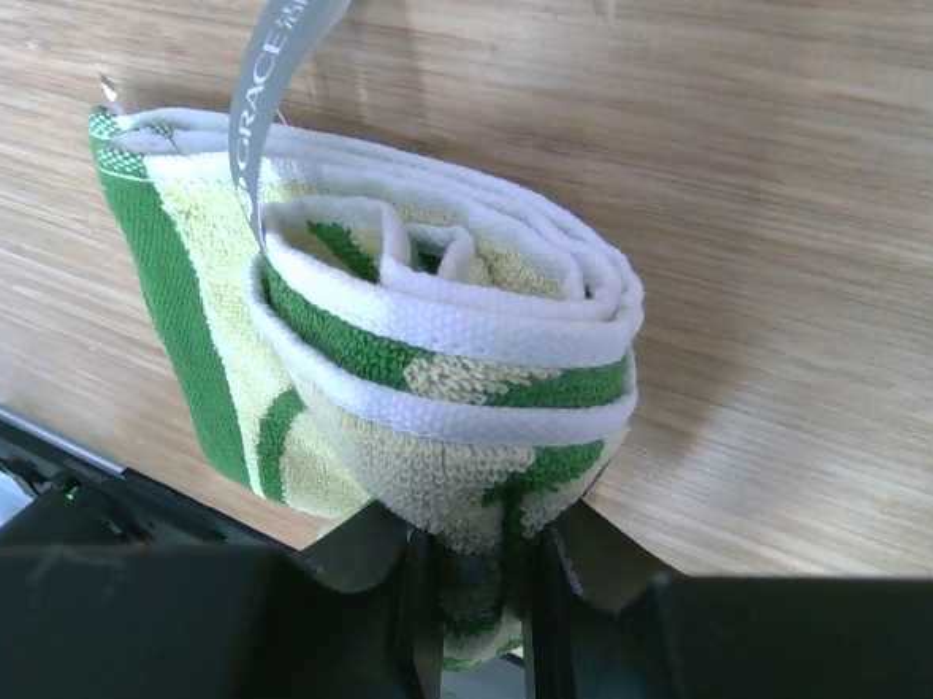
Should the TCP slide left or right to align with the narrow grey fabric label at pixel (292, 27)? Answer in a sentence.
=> Relative to the end effector, the narrow grey fabric label at pixel (292, 27) falls on the left.
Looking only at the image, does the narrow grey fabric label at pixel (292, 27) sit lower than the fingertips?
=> No.
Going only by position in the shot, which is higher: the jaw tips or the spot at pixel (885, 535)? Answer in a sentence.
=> In the shot, the jaw tips appear higher than the spot at pixel (885, 535).
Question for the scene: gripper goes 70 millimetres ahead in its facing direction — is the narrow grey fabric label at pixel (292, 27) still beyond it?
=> no
